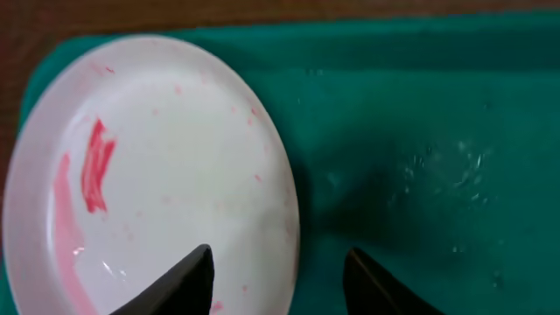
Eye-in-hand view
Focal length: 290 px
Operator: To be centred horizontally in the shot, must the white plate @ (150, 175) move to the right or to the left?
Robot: Right.
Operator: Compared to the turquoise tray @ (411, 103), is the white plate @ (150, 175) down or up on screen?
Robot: Down.
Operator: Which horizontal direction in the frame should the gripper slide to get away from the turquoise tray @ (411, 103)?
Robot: Left.
